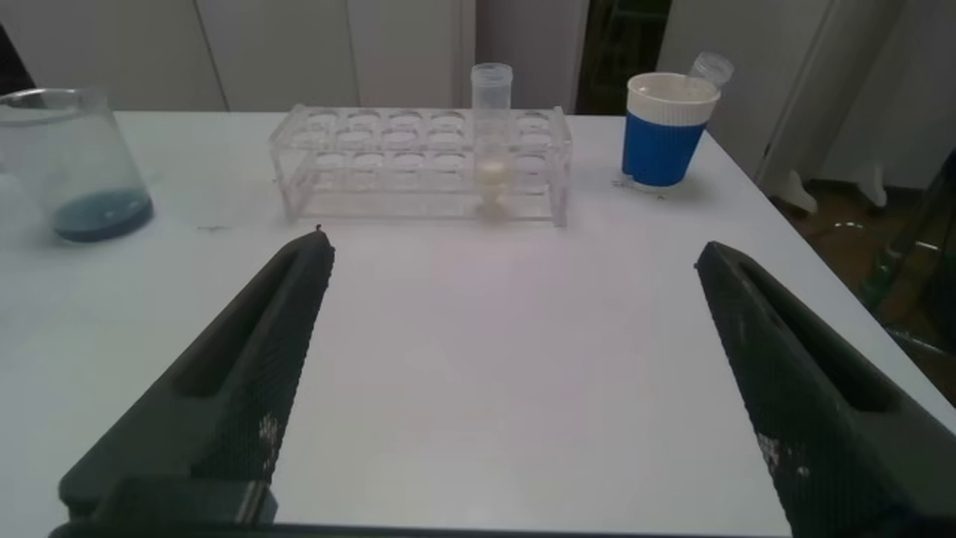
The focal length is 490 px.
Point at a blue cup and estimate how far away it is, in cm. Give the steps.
Pixel: (672, 99)
Edges: (666, 187), (674, 74)
Apparent span = √((674 − 666)² + (187 − 74)²) = 113 px
True span ≈ 10.4 cm
Distance from the camera = focal length × true span / apparent span = 490 × 10.4 / 113 = 45.1 cm
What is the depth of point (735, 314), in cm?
10.5
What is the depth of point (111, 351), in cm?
30.5
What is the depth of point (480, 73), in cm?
36.4
